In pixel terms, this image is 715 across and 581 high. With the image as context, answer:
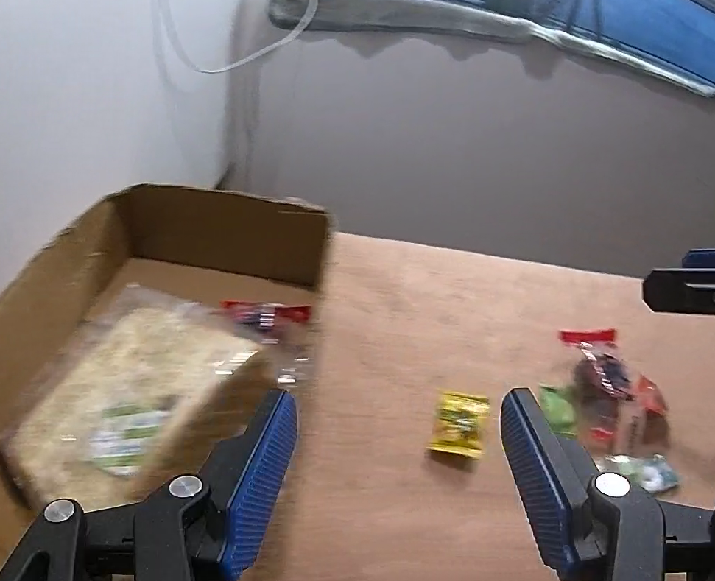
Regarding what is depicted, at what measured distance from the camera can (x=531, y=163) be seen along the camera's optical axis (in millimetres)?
741

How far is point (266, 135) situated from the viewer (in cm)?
75.3

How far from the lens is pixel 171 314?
0.18 metres

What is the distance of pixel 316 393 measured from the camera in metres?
0.26

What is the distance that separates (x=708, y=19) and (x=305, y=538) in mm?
1927

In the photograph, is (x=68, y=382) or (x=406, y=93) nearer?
(x=68, y=382)

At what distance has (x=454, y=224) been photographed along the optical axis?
32.69 inches

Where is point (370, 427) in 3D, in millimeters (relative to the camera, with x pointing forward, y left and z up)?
(240, -6, -75)

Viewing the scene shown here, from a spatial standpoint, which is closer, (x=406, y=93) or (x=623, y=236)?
(x=406, y=93)

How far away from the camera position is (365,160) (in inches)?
30.24

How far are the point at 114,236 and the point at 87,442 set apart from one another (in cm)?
19.8

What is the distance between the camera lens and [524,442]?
0.09 metres

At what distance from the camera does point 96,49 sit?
29.5 centimetres

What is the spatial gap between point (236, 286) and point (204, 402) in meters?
0.16

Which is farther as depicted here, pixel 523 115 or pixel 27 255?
pixel 523 115

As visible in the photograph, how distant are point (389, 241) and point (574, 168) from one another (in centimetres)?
54.0

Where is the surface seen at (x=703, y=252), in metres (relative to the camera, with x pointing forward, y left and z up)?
(0.191, -0.185, 0.019)

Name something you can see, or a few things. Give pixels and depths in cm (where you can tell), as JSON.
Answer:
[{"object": "open cardboard box", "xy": [232, 227], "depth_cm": 30.5}, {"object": "yellow packet", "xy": [460, 423], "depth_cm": 24.0}, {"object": "red-topped clear packet", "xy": [265, 317]}]
